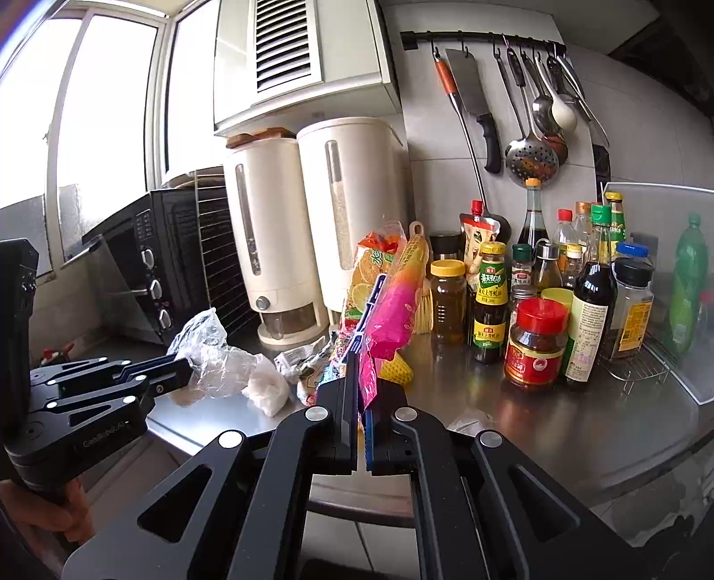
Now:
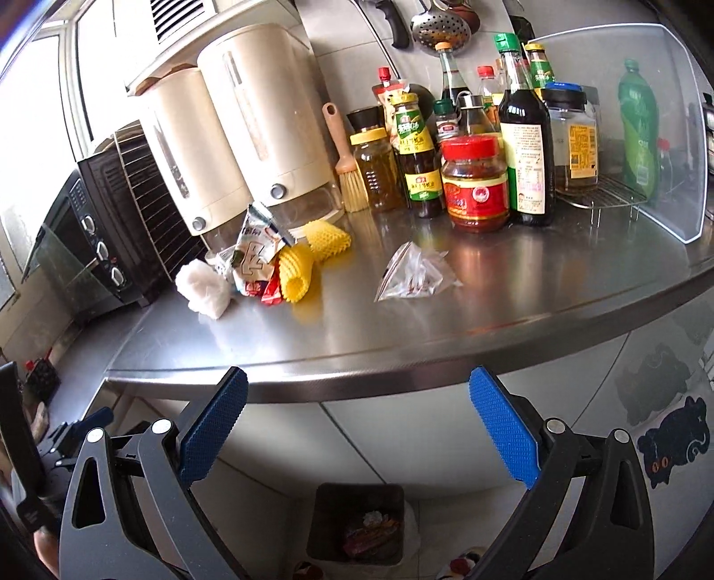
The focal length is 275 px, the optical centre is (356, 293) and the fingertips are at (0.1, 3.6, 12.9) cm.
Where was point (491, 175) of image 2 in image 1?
[553, 349]
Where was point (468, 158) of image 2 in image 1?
[538, 332]
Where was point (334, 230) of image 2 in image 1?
[402, 365]
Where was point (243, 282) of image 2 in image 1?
[306, 394]
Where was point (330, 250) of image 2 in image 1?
[393, 381]
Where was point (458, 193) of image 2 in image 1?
[520, 358]
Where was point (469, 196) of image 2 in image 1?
[529, 363]
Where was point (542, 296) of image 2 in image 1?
[564, 465]
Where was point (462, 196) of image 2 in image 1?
[523, 362]
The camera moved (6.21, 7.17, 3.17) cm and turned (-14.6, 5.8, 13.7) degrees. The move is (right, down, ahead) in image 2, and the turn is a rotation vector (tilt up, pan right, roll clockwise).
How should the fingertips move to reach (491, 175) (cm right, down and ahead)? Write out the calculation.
Same point in image 1: (553, 349)
Lens distortion: too large to triangulate
Estimated depth ≈ 25.8 cm
Right of the camera ≈ 15.0 cm
Down from the camera ≈ -13.1 cm
Offset = (right, down, depth) - fingertips = (15.0, -13.1, 25.8) - (0.1, 3.6, 12.9) = (14.9, -16.7, 12.9) cm
Between the fingers? no
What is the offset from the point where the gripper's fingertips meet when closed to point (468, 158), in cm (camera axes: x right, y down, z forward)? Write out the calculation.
Same point in image 1: (538, 332)
Lens distortion: too large to triangulate
Estimated depth ≈ 25.7 cm
Right of the camera ≈ 12.3 cm
Down from the camera ≈ -14.7 cm
Offset = (right, down, depth) - fingertips = (12.3, -14.7, 25.7) - (0.1, 3.6, 12.9) = (12.2, -18.3, 12.8) cm
Between the fingers? no
